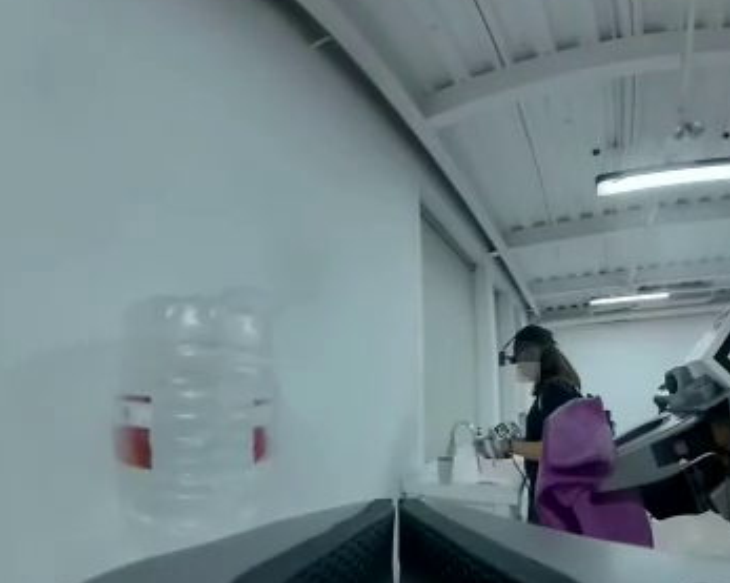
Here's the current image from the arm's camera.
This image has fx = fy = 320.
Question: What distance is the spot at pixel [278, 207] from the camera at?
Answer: 112 centimetres.

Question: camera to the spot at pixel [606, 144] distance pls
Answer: 217 centimetres.

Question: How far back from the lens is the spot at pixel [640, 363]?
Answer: 377 centimetres.

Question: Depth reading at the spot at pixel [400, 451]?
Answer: 141 centimetres.

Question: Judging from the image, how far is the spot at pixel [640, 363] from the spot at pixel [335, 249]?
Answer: 514 centimetres.

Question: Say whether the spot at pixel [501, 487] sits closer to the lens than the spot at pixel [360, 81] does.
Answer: Yes.

